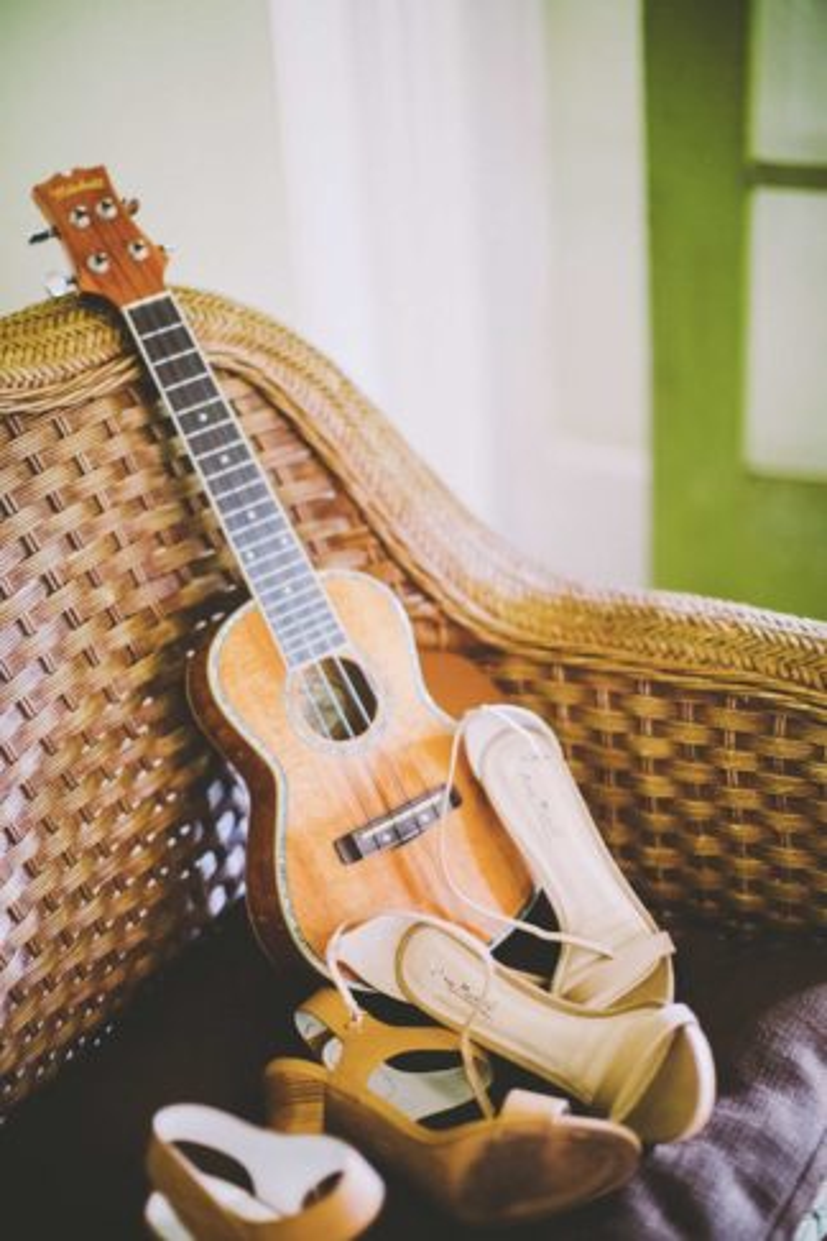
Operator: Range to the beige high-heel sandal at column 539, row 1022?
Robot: It's about 1.15m away.
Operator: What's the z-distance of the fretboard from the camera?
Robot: Somewhere near 1.25m.
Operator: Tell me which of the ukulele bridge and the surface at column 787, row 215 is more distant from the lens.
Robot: The surface at column 787, row 215, it's more distant.
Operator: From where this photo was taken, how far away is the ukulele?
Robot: The depth is 1.24m.
